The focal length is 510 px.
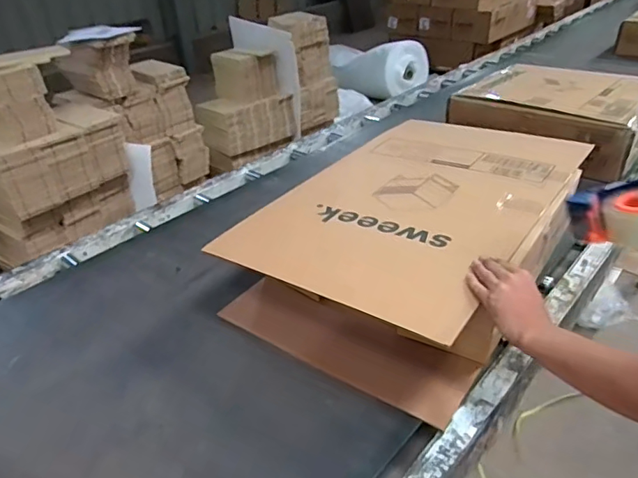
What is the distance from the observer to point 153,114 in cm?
232.5

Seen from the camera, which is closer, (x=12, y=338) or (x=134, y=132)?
(x=12, y=338)

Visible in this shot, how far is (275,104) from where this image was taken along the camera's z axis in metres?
2.808

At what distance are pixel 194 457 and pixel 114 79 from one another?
6.172 ft

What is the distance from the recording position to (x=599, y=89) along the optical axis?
147.8cm

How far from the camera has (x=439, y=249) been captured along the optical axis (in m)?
0.839

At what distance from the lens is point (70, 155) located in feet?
6.071

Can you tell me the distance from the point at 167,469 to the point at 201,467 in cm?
4.6

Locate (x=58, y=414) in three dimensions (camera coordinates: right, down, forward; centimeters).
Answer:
(-41.5, 28.0, 79.3)

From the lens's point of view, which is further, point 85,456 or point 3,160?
point 3,160

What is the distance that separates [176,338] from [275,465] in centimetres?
31.8

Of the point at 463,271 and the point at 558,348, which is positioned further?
the point at 463,271

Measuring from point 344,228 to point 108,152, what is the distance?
4.632ft

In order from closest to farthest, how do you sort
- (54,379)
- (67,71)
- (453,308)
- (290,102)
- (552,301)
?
(453,308) → (54,379) → (552,301) → (67,71) → (290,102)

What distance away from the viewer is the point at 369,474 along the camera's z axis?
0.693 m

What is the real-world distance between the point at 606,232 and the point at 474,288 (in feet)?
0.816

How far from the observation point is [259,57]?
8.657 ft

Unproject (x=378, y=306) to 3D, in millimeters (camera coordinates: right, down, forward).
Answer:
(91, 105, 785)

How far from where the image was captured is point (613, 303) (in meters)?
2.050

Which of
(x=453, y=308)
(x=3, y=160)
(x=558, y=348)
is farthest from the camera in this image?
(x=3, y=160)

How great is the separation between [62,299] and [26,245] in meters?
1.038

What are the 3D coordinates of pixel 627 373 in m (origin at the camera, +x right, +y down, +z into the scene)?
(0.315, 0.137, 0.525)

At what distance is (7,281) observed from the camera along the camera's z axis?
1.135 meters
